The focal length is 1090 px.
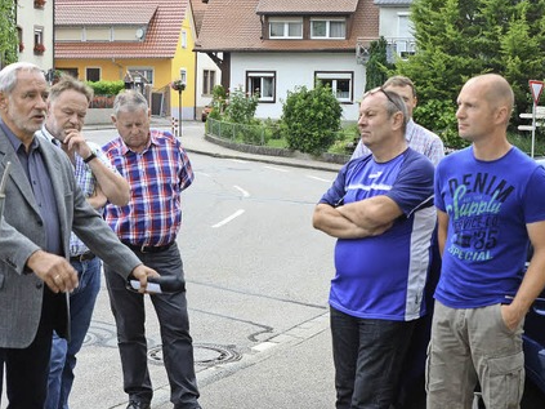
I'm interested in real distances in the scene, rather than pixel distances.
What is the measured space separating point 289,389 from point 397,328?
243 cm

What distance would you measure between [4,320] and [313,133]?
3563cm

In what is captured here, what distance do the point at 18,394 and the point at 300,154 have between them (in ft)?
120

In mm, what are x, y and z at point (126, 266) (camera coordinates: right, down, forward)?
(-650, 276, 4870)

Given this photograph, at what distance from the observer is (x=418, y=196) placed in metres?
5.39

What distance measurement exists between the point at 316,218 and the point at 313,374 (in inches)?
110

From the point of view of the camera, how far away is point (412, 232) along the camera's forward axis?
18.0 ft

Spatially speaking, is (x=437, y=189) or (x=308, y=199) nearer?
(x=437, y=189)

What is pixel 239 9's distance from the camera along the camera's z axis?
61.1 meters

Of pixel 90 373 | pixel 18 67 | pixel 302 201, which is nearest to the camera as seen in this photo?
pixel 18 67

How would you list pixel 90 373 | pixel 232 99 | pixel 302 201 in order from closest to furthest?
pixel 90 373 < pixel 302 201 < pixel 232 99

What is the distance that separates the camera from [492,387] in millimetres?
4875

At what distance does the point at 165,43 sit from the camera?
7507 cm

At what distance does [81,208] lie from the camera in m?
5.03

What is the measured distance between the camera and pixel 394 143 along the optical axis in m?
5.55

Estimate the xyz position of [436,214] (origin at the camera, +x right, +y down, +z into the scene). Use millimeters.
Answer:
(814, 51, 5473)

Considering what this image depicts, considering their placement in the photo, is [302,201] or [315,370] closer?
[315,370]

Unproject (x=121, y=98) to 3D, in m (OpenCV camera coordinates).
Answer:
(-0.94, -0.66, 6.81)

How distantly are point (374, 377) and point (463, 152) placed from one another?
1.20 m

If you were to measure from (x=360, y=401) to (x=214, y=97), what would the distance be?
55393mm

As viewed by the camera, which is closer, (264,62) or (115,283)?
(115,283)

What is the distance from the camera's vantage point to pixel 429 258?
547 cm

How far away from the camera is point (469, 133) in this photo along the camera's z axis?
4.96m
